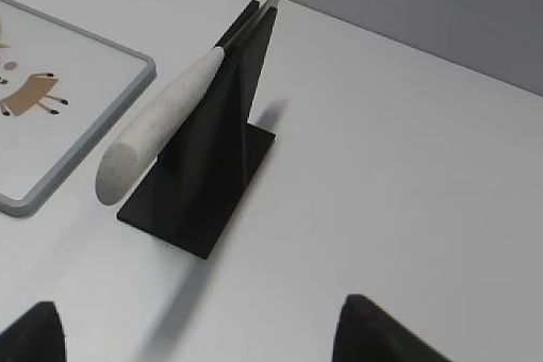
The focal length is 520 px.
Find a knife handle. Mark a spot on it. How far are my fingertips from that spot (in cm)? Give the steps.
Where the fingertips would meet: pixel (203, 341), depth: about 12.1 cm
Knife handle: pixel (154, 124), depth: about 26.0 cm
Ahead = object depth - fingertip depth = 26.0 - 12.1 = 13.9 cm
Right of the fingertips: about -2.6 cm
Down from the fingertips: about -7.9 cm
Total distance = sqrt(ahead^2 + right^2 + down^2) = sqrt(13.9^2 + (-2.6)^2 + (-7.9)^2) = 16.2 cm
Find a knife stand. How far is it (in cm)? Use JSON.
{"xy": [212, 157], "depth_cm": 39.6}
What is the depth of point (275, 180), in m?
0.454
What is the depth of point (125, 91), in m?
0.483
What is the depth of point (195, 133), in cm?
32.1
